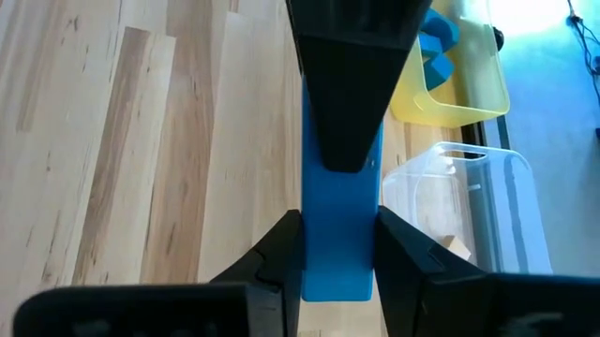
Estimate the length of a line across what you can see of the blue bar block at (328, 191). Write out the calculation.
Real span ~ 2.3 cm
Opposite edges: (301, 191), (377, 192)
Span in pixels = sqrt((377 - 301)**2 + (192 - 191)**2) = 76 px
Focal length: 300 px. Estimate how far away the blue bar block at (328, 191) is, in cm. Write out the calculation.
Depth = focal length * real span / span in pixels = 300 * 2.3 / 76 = 9.1 cm
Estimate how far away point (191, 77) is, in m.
0.292
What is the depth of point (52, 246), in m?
0.222
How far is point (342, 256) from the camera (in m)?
0.095
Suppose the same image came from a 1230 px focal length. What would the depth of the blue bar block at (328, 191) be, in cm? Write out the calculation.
Depth = focal length * real span / span in pixels = 1230 * 2.3 / 76 = 37.2 cm
